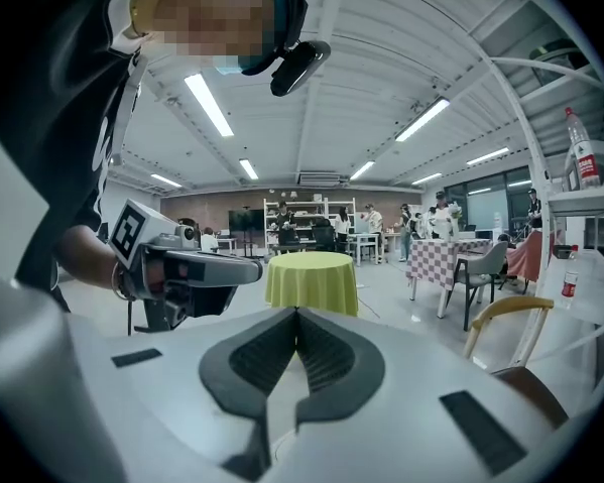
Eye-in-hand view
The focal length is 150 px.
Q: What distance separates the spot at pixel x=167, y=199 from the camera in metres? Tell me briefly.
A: Maybe 4.62 m.
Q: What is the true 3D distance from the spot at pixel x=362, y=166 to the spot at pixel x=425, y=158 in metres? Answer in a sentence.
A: I'd say 1.93 m.
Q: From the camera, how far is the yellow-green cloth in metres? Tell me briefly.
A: Close to 0.82 m.
